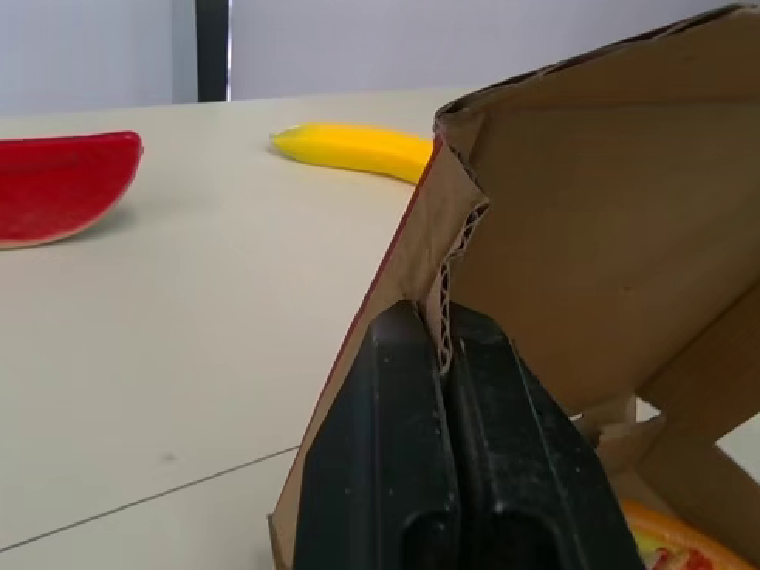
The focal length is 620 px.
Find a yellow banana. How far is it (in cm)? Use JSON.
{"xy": [389, 152], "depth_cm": 48.9}
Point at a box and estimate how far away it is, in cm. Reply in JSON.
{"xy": [726, 296], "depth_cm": 23.0}
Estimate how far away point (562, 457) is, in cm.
6.2
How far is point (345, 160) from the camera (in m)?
0.498
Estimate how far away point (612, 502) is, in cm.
6.0
